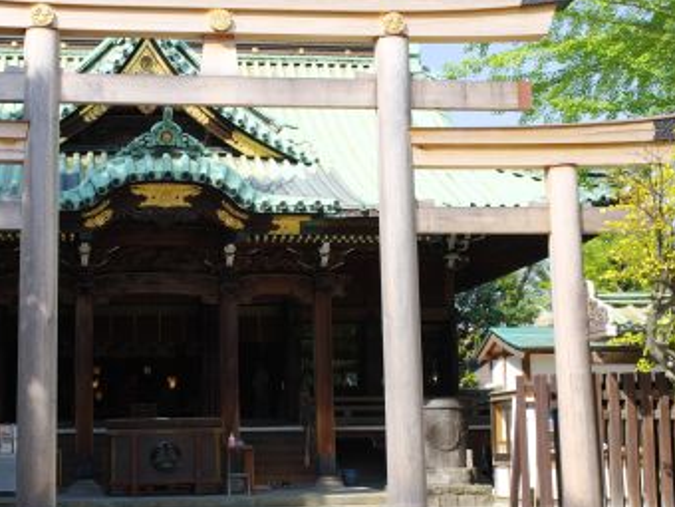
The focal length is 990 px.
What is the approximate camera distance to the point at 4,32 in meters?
10.3

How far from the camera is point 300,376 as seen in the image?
18229 mm

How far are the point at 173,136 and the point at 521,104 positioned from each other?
6.17m

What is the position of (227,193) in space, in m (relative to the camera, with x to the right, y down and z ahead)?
(-1.68, -0.91, 15.08)

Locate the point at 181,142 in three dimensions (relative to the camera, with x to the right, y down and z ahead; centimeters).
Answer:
(-244, -174, 1540)

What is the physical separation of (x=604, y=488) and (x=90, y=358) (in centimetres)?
854

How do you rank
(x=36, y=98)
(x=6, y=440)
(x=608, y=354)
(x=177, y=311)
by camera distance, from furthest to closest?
(x=177, y=311) → (x=6, y=440) → (x=608, y=354) → (x=36, y=98)

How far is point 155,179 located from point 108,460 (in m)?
4.83

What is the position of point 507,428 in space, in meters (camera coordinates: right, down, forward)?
(2.89, 3.01, 17.42)

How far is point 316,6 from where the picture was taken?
1087 cm

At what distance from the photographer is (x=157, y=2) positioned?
10486mm

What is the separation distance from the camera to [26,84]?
1000 centimetres

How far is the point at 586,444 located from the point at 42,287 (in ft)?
19.2

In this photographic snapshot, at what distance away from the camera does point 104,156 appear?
17.4 meters

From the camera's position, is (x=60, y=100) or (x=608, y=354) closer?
(x=60, y=100)

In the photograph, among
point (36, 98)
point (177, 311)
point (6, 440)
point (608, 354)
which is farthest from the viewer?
point (177, 311)

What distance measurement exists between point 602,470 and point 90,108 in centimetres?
1030

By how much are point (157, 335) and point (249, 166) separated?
371 cm

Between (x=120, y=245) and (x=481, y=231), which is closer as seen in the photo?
(x=481, y=231)

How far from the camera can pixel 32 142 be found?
32.4ft

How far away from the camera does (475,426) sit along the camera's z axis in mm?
19531

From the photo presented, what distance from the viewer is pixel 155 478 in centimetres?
1528

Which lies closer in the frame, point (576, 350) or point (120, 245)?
point (576, 350)
